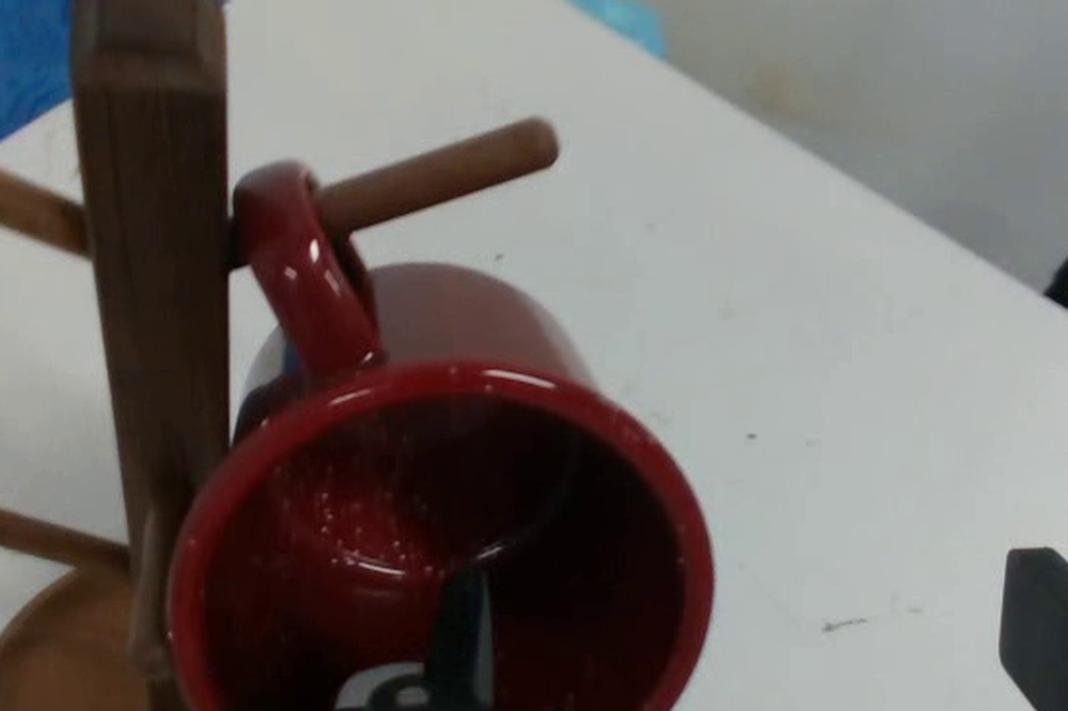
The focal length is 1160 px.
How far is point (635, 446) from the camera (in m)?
0.199
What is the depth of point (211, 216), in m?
0.191
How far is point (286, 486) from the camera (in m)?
0.277
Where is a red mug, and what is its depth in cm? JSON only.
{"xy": [434, 434], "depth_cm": 28.6}
